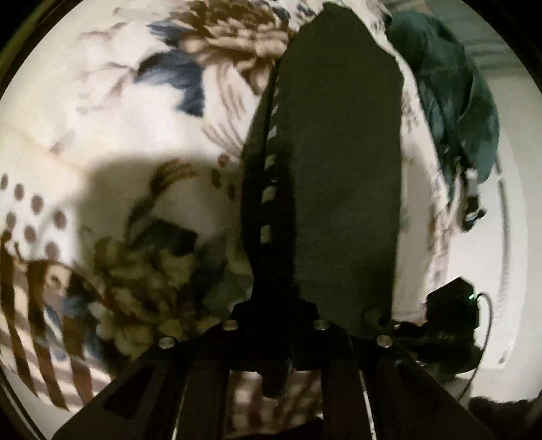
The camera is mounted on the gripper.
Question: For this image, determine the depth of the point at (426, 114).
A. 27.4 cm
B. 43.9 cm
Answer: B. 43.9 cm

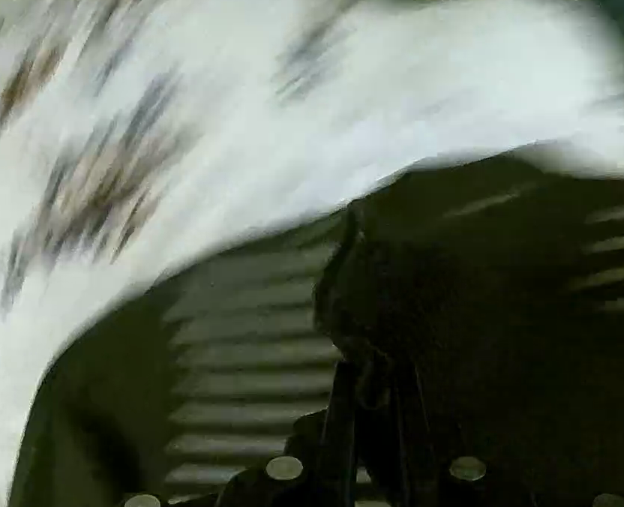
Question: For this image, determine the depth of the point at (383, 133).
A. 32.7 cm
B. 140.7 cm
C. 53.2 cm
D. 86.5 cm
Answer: A. 32.7 cm

